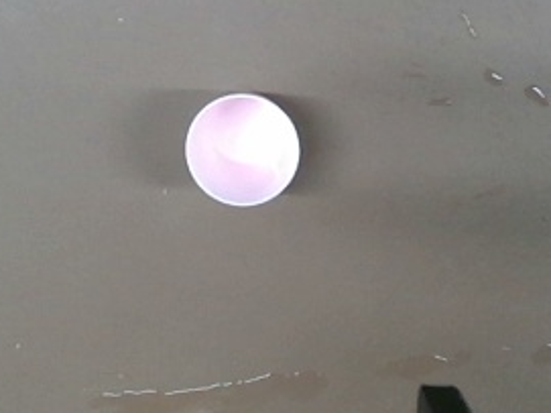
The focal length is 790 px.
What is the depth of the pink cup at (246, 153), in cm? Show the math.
True size ≈ 8.7 cm
Opposite edges: (202, 110), (283, 190)
Size in the image = sqrt((283 - 202)^2 + (190 - 110)^2) = 114 px
Depth = focal length * true size / size in the image = 790 * 8.7 / 114 = 60.3 cm
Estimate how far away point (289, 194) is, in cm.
62.2
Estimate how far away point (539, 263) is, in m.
0.623
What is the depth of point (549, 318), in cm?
63.1
